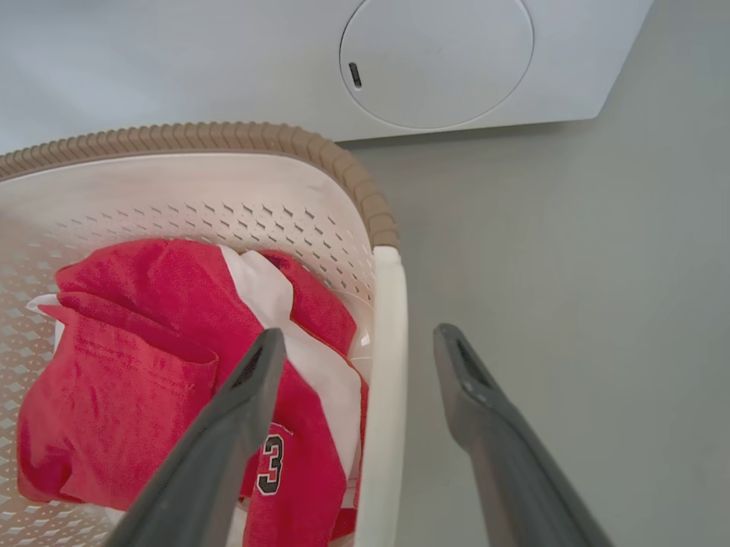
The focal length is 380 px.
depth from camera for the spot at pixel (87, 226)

20.5 centimeters

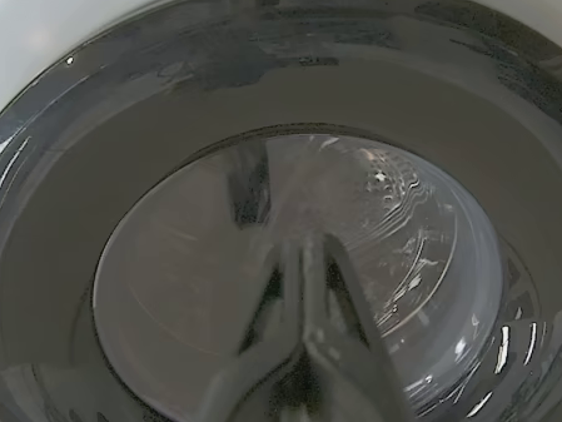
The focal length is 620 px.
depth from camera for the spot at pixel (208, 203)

40.2 centimeters

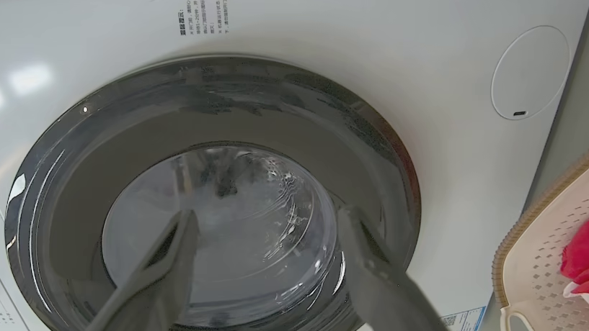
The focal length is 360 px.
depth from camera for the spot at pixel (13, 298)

42.0 centimeters

